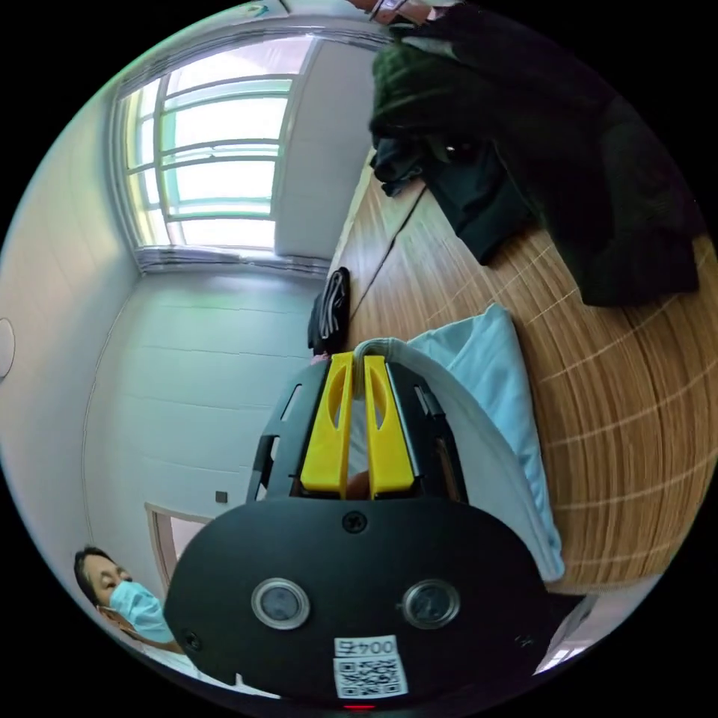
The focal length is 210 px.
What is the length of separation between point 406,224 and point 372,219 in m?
0.34

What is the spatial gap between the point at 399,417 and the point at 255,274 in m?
2.69

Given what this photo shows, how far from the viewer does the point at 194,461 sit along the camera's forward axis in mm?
1256

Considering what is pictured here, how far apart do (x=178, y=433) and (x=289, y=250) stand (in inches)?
84.10

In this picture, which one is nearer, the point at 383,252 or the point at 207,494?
the point at 383,252

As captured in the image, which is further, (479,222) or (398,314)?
(398,314)

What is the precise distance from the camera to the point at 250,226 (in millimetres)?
1826

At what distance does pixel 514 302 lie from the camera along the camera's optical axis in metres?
0.20

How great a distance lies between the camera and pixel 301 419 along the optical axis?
7.8 cm

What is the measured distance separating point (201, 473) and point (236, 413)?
59.8 cm

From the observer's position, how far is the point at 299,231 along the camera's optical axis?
1.86 metres

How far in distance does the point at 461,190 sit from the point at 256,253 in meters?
2.52

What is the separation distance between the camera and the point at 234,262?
197.3 centimetres

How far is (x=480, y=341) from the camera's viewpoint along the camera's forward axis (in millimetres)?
224

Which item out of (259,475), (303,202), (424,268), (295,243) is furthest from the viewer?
(295,243)

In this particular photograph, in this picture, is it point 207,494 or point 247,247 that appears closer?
point 207,494

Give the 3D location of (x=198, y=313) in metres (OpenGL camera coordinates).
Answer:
(-1.707, 0.549, -1.765)

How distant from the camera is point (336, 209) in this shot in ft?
5.42

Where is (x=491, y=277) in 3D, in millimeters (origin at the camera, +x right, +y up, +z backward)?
(175, 118, -232)

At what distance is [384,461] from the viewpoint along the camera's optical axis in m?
0.07

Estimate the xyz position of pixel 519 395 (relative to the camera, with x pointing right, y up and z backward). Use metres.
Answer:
(0.157, -0.030, -0.170)

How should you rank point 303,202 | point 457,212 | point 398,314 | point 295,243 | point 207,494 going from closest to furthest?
point 457,212, point 398,314, point 207,494, point 303,202, point 295,243

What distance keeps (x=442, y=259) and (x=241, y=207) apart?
2.44 m
